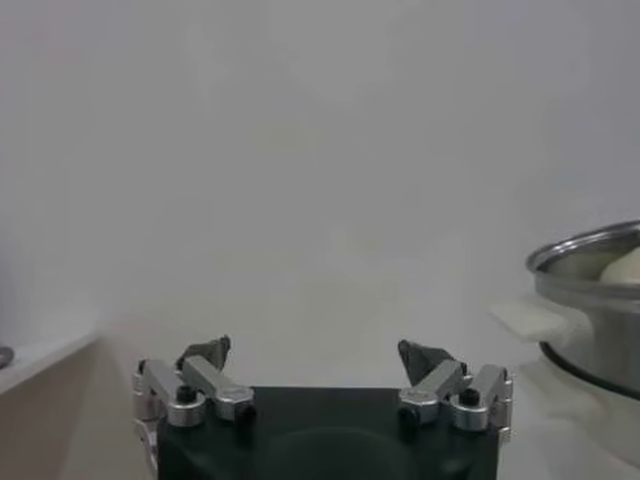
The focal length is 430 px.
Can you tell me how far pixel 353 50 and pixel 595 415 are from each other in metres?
0.547

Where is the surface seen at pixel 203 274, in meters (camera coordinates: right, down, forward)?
(-0.184, 0.054, 0.668)

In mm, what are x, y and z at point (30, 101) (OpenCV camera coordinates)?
(-463, -222, 662)

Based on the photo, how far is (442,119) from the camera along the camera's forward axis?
647 mm

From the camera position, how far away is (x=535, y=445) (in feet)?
1.551

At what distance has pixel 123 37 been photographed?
2.136 feet

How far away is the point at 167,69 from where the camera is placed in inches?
25.67

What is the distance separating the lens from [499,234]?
0.654 m

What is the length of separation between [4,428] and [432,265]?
76.3 centimetres

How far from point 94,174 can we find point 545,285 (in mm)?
640

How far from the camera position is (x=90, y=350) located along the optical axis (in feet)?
2.242

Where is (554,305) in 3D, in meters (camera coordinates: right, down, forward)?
(0.169, 0.048, 0.318)

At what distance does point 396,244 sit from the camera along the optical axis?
2.153ft

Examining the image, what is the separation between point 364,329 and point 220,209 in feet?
0.945

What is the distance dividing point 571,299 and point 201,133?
0.542 meters

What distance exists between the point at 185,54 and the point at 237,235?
28.8cm

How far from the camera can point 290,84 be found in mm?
648

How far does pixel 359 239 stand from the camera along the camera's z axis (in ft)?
2.156
